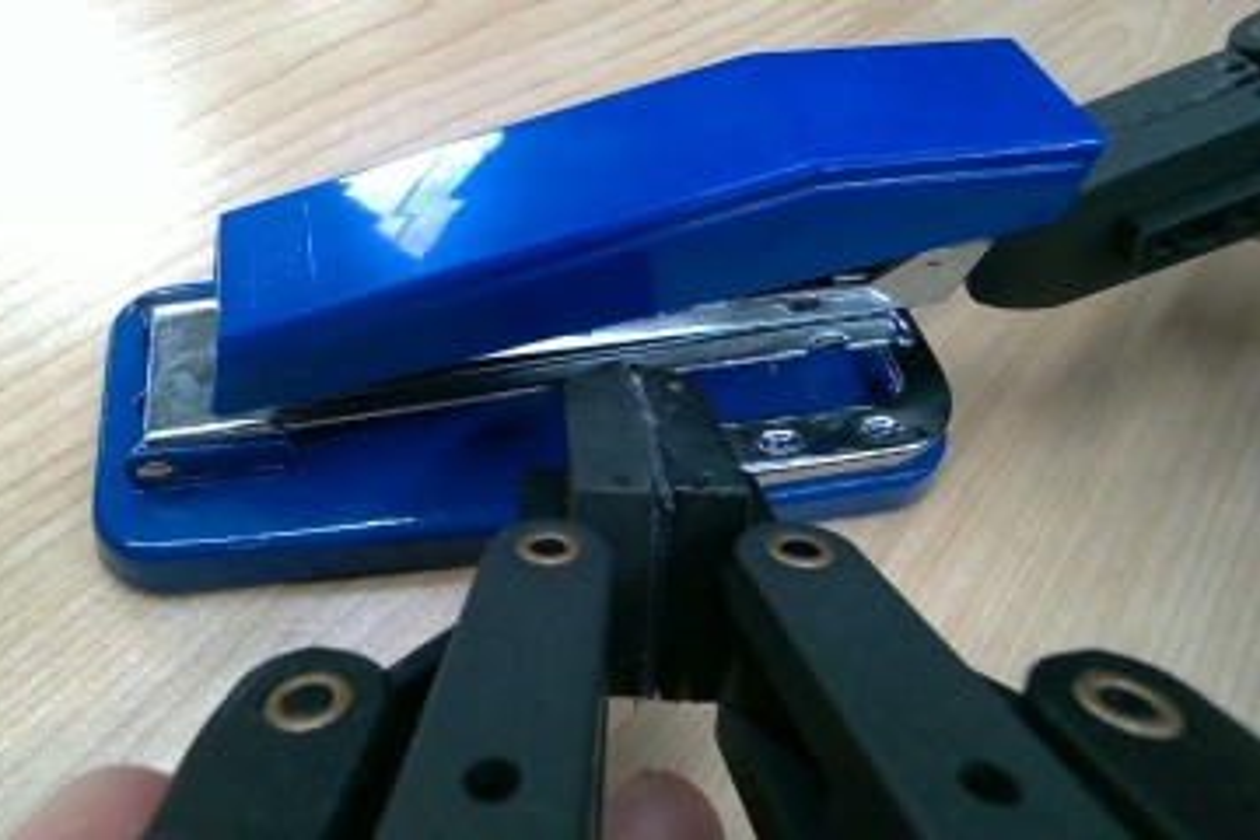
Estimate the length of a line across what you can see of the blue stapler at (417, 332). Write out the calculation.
Real size ≈ 13.2 cm
Edges: (111, 371), (976, 263)
Size in pixels = √((976 - 111)² + (371 - 263)²) = 872 px
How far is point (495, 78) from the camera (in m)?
0.184
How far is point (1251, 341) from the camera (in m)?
0.167
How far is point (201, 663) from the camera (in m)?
0.102
